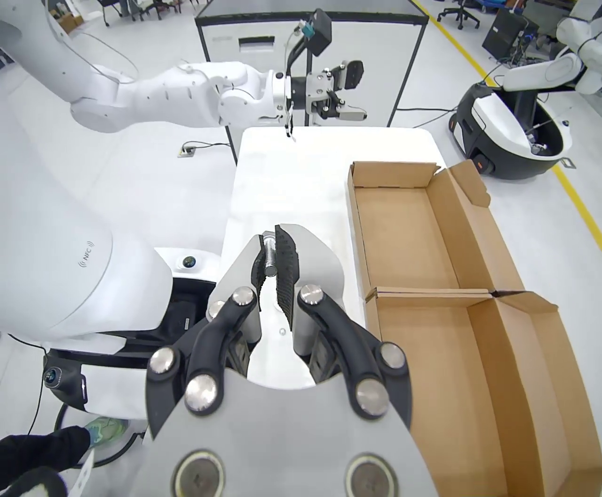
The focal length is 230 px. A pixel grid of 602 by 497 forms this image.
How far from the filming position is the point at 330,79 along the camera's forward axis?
42.2 centimetres

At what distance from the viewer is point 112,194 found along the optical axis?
1.500 metres

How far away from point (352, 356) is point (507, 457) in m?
0.503

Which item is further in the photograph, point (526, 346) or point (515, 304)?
point (515, 304)

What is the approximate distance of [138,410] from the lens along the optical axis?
63.0 centimetres

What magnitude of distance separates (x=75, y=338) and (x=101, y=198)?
1532mm

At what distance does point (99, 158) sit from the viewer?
1698 millimetres

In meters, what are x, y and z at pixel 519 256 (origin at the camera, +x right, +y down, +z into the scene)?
(1.326, 0.100, 1.218)

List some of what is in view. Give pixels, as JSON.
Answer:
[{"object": "small threaded metal bolt", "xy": [269, 259]}]

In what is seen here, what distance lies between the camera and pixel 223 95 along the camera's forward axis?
418 mm

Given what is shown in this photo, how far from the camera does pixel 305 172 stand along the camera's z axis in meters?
0.621

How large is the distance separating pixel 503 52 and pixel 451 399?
12.831 ft

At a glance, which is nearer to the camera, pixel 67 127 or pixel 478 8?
pixel 67 127

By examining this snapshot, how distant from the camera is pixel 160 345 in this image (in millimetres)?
769

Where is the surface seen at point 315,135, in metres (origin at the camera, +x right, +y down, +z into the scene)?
(0.072, -0.323, 0.699)

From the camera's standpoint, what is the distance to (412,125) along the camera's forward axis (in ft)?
5.934

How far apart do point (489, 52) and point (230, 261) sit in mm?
4063

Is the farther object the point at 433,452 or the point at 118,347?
the point at 118,347
